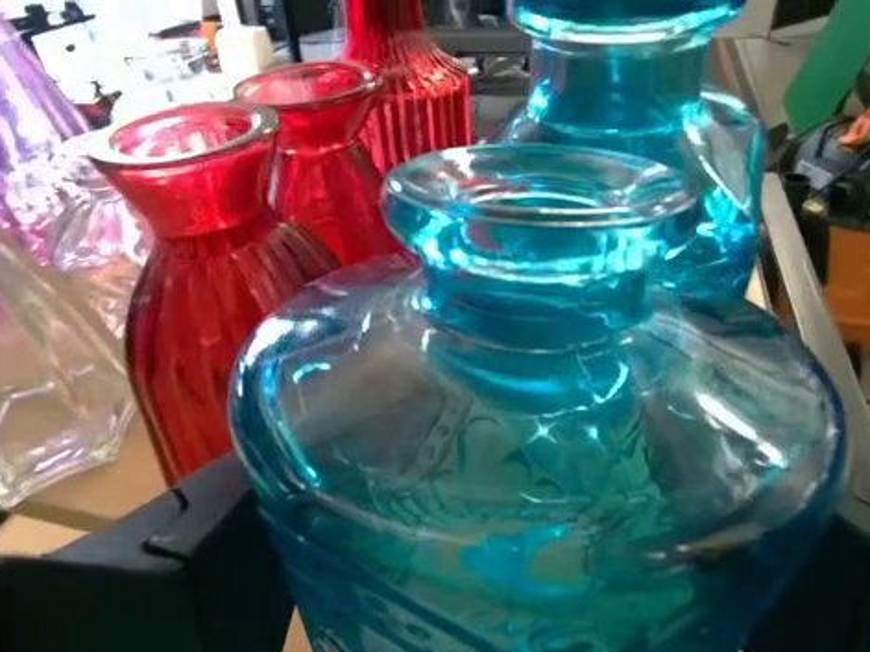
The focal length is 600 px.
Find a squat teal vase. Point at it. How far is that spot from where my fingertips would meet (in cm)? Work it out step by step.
Where the fingertips would meet: pixel (501, 435), depth ≈ 10.9 cm
Squat teal vase: pixel (534, 464), depth ≈ 6.3 cm
Ahead = object depth − fingertip depth = 6.3 − 10.9 = -4.6 cm
Right of the fingertips ≈ -0.1 cm
Down from the fingertips ≈ -0.5 cm
Total distance = √(ahead² + right² + down²) = √((-4.6)² + (-0.1)² + (-0.5)²) = 4.6 cm
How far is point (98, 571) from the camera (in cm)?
4.8
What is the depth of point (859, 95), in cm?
274.0
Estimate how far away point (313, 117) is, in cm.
15.8
